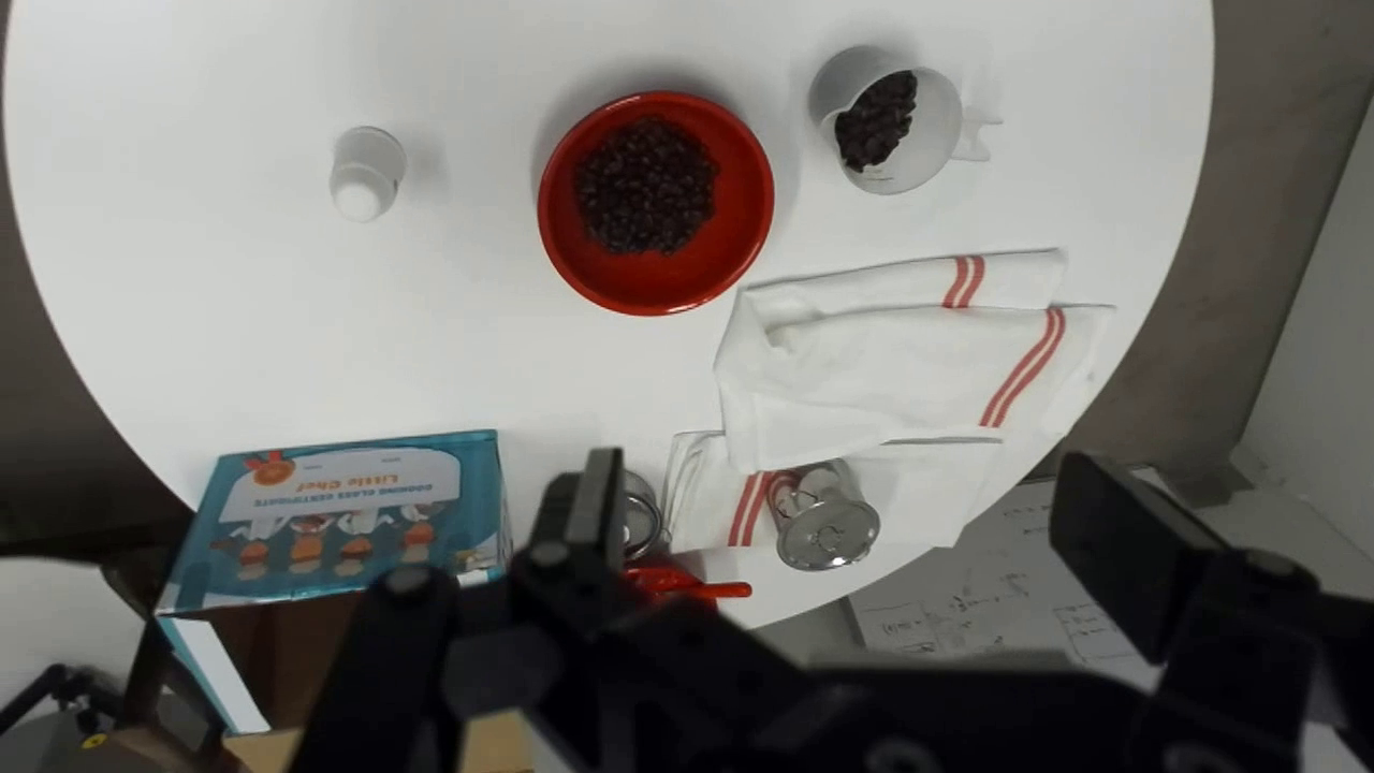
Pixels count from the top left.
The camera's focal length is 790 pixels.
how wide the red bowl is? (in cm) 15.3 cm
Distance from camera: which is greater, the red bowl or the white bottle? the red bowl
Compute the depth of the box at (x=322, y=513) in camera coordinates. (in cm) 61.8 cm
